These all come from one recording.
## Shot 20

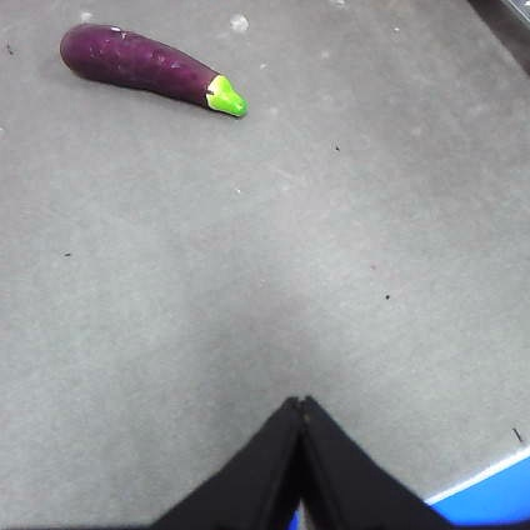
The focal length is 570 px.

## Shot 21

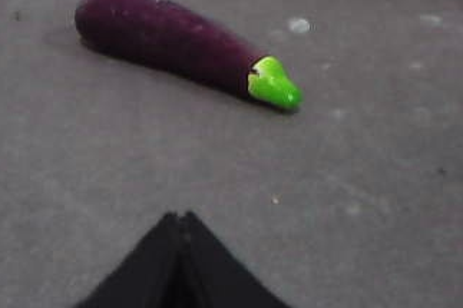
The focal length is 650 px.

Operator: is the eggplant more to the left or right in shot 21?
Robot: Left.
